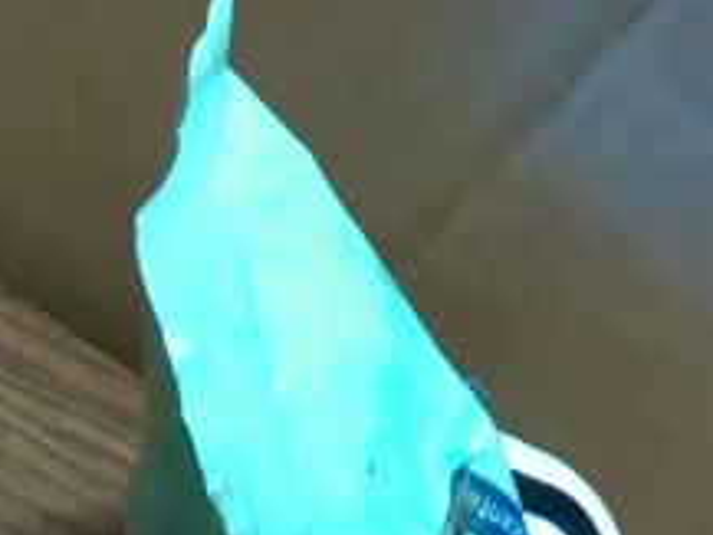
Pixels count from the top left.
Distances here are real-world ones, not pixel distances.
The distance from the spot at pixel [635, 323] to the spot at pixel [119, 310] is 12.3 centimetres.
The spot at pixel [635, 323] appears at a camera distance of 22.3 centimetres.
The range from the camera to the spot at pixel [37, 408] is 24.8 centimetres.
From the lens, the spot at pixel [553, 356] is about 23.5 centimetres away.
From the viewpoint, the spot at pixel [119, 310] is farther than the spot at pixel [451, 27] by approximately 6.1 centimetres.
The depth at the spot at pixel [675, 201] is 20.6 centimetres.
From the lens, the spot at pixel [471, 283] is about 23.1 centimetres away.
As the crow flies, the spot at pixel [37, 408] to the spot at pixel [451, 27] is 12.9 centimetres.
